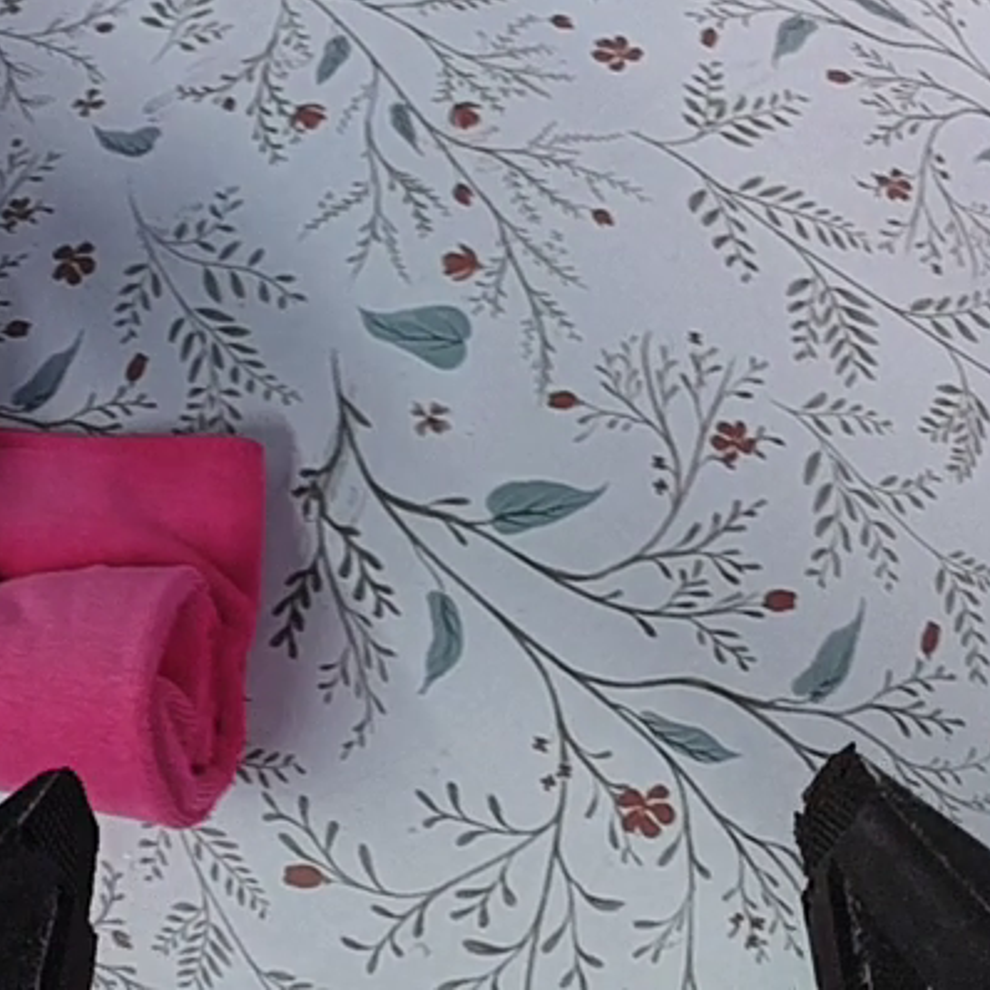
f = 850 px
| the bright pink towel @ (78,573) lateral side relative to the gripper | Left. |
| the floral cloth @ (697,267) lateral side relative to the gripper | Right. |
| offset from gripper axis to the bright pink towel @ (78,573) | Left 90 mm and down 37 mm. |
